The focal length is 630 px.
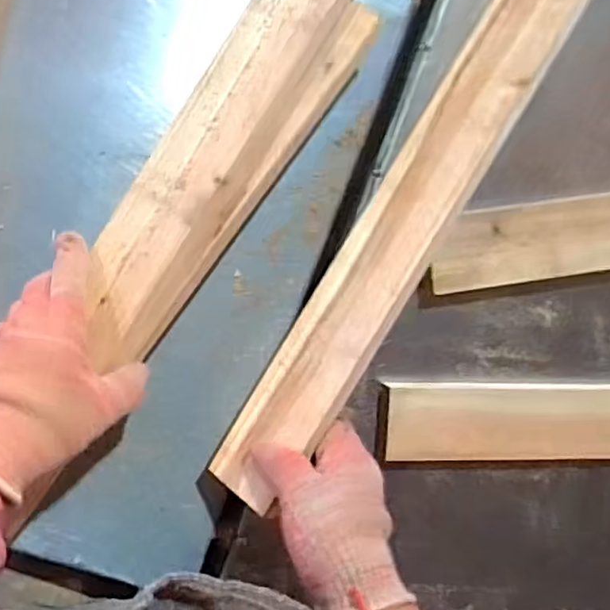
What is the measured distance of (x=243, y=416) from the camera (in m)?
0.465

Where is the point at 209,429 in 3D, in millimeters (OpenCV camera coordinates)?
(-77, 100, 496)

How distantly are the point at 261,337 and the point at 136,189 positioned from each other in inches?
5.79

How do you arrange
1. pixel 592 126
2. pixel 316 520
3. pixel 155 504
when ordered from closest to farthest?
pixel 316 520 < pixel 155 504 < pixel 592 126

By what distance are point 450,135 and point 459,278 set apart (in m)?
0.107

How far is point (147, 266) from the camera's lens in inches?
16.51

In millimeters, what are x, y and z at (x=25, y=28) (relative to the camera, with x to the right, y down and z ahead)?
(-198, -196, 429)

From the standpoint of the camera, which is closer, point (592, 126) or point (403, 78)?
point (403, 78)

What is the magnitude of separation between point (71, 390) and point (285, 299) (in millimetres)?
183

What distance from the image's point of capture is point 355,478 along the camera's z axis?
421mm

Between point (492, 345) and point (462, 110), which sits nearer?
point (462, 110)

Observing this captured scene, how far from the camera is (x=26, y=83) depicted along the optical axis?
43.4 cm

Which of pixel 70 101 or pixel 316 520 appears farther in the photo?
pixel 70 101

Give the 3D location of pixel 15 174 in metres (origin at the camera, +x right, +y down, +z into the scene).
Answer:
(-0.213, -0.096, 0.441)

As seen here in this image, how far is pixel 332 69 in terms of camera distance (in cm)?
44.9

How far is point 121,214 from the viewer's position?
1.412 ft

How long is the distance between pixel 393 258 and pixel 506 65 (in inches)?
6.27

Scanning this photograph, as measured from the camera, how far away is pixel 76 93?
1.459ft

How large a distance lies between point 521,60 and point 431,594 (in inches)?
17.00

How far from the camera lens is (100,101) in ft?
1.476

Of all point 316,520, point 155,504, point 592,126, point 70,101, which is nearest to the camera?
point 316,520

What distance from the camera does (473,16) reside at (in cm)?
49.3

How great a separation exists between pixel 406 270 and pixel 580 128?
0.235 m
